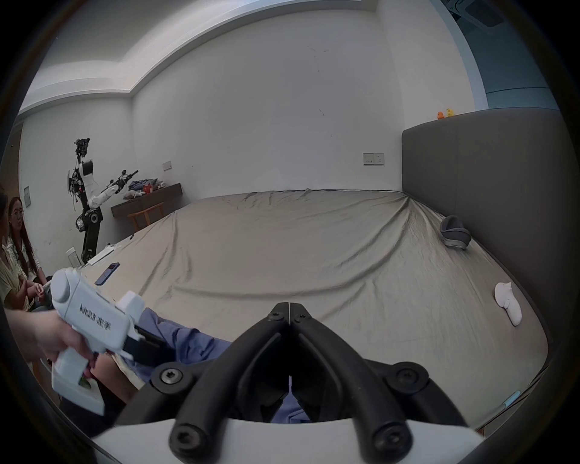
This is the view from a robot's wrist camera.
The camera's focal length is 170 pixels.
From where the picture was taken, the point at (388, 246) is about 19.3 inches away.
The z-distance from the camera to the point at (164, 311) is 12.7 inches.
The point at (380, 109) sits 39.4 inches from the camera.
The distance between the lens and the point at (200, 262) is 20.8 inches.
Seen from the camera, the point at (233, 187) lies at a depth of 61.9 inches.
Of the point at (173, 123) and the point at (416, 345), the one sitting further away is the point at (173, 123).
